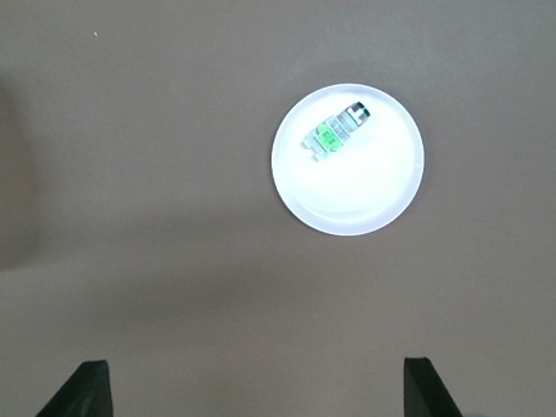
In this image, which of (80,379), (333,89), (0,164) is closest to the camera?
(80,379)

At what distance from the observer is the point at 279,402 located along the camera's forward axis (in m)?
0.68

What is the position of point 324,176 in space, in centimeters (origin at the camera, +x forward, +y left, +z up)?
(62.2, -5.9, 4.0)

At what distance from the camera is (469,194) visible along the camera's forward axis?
61.7 centimetres

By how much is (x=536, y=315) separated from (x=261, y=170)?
40.1 centimetres

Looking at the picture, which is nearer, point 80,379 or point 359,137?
point 80,379

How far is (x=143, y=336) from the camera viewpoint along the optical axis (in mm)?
668

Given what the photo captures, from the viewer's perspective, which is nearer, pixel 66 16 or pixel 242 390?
pixel 66 16

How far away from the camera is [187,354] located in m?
0.67

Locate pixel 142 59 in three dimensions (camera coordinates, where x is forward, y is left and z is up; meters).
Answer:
(0.607, 0.167, 0.183)

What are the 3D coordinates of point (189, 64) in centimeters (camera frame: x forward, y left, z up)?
(60.6, 10.8, 17.6)

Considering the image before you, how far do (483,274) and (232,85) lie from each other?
397 millimetres

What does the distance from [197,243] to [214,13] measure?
11.28 inches

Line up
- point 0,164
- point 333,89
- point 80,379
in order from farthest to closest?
point 0,164 → point 333,89 → point 80,379

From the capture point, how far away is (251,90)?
0.61m

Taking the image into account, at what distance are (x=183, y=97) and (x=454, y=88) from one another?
13.11 inches

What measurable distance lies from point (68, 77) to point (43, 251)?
226 millimetres

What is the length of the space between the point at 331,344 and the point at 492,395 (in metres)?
0.23

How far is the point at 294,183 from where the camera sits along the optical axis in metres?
0.62

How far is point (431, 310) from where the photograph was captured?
2.114ft

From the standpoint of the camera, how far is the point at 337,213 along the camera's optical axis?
627 mm

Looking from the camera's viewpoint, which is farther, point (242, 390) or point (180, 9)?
point (242, 390)

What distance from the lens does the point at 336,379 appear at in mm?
666
